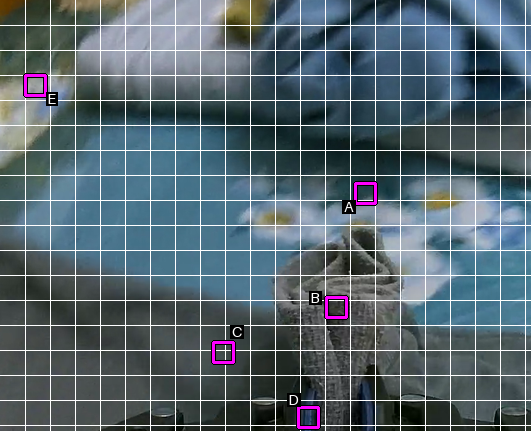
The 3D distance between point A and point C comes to 0.184 m.
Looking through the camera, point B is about 0.120 m away.
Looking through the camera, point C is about 0.266 m away.
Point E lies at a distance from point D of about 0.624 m.
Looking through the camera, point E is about 0.569 m away.
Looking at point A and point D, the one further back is point A.
